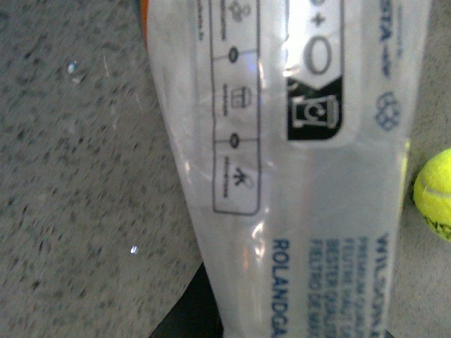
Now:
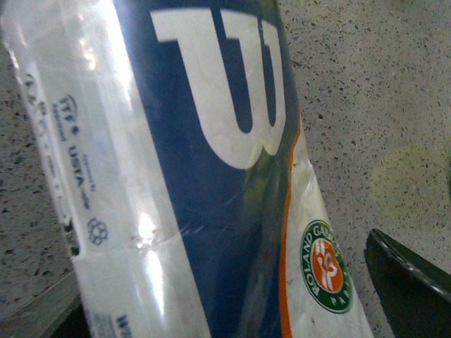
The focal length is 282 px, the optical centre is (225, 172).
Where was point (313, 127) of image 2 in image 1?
hidden
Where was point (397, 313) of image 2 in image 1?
on the gripper
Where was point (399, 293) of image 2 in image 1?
on the gripper
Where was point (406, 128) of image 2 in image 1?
hidden
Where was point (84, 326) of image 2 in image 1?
on the gripper
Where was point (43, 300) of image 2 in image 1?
on the gripper
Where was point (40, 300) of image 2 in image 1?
on the gripper
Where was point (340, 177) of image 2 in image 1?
hidden
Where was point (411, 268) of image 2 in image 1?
on the gripper
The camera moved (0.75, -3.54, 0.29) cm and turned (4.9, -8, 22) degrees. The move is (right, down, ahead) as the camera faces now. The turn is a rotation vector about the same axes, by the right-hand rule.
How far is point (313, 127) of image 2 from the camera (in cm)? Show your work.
In image 1: hidden, so can't triangulate
Estimated depth: about 14.4 cm
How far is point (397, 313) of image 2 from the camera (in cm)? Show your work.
In image 1: it moves with the camera, so can't triangulate
Estimated depth: about 8.5 cm
